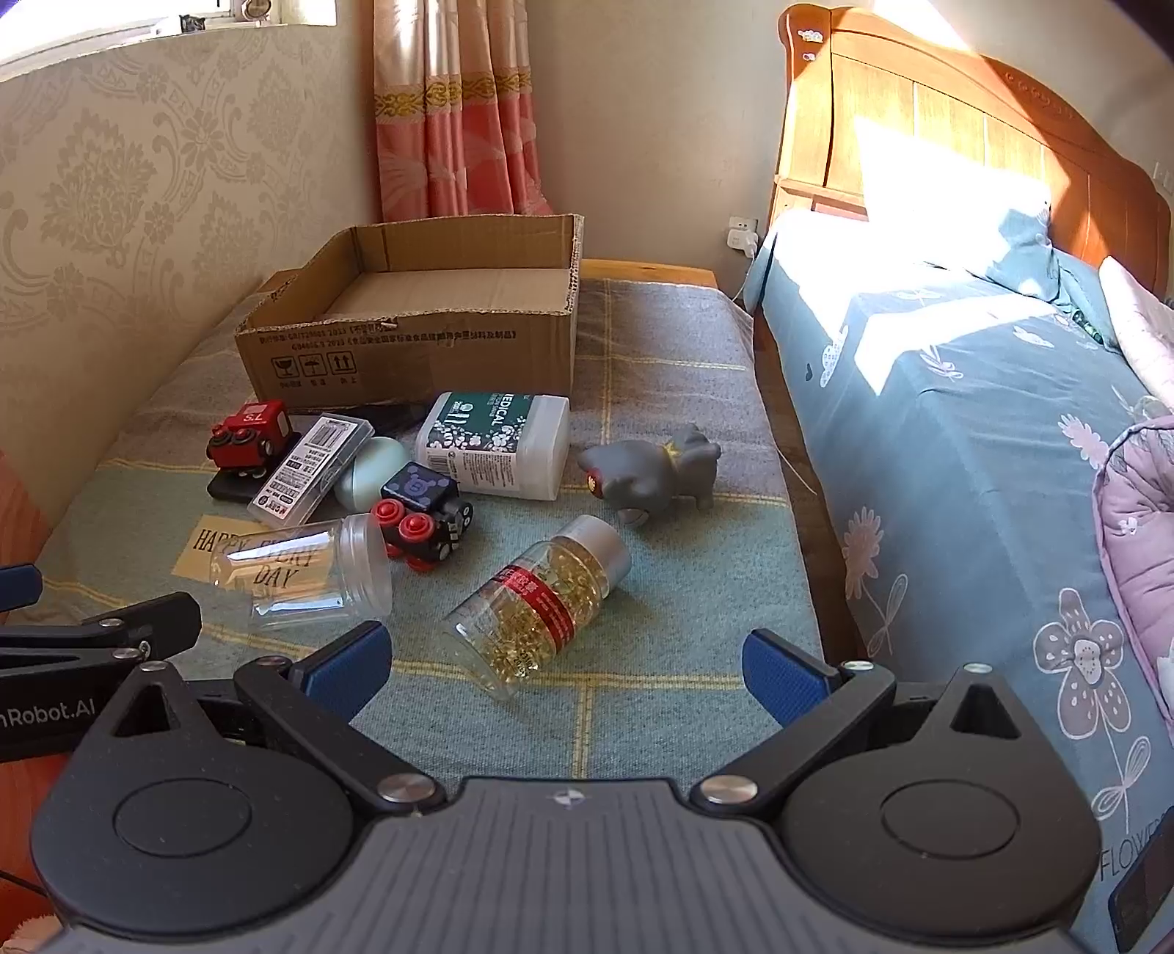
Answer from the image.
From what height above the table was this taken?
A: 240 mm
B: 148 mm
A
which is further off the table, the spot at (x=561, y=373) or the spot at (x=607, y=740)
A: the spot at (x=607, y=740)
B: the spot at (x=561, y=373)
B
